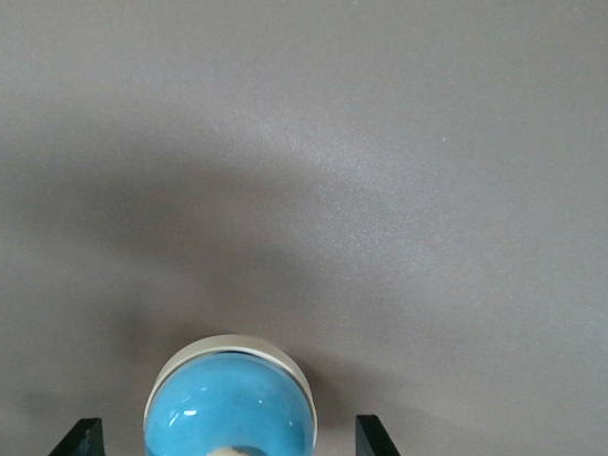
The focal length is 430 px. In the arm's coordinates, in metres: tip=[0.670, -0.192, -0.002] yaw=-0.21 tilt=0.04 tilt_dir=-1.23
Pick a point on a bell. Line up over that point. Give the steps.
Bell: at (228, 443)
Going straight down, the gripper lands at: (229, 424)
Error right in the image ≈ 0.001 m
Error up in the image ≈ 0.013 m (measured in the arm's xy plane; from this camera angle, the point appears below the landing spot)
Image right, in the arm's axes = (cos(yaw), sin(yaw)) = (cos(-0.21), sin(-0.21)) = (0.978, -0.208)
Image up, in the arm's axes = (-sin(yaw), cos(yaw)) = (0.208, 0.978)
Move = error right * image right + error up * image up = 0.001 * (0.978, -0.208) + 0.013 * (0.208, 0.978) = (0.004, 0.013) m
Goal = tip + move = (0.670, -0.192) + (0.004, 0.013) = (0.674, -0.179) m
Length of the move = sqrt(0.004^2 + 0.013^2) = 0.014 m
Lined up to begin with (within 0.02 m)? 0.014 < 0.02, so yes
